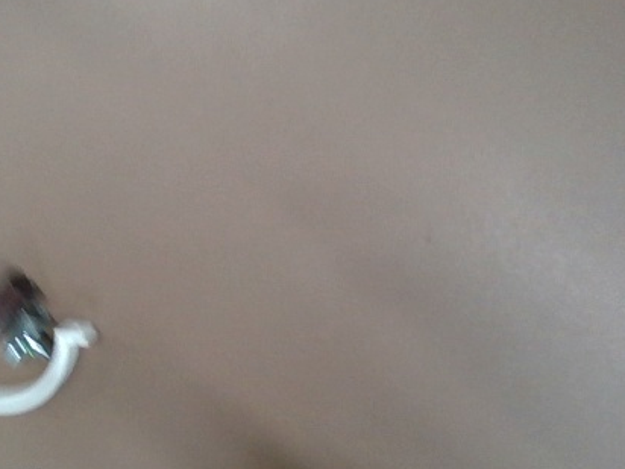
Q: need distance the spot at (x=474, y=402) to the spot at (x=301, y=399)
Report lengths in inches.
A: 6.2 inches
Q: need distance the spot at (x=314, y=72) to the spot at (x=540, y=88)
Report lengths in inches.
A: 6.7 inches
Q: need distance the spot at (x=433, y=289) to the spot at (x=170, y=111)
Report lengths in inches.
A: 10.4 inches
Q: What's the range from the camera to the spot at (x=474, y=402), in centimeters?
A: 54.1 centimeters
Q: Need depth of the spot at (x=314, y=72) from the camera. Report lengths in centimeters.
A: 46.4 centimeters
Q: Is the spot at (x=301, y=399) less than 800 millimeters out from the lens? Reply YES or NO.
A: YES
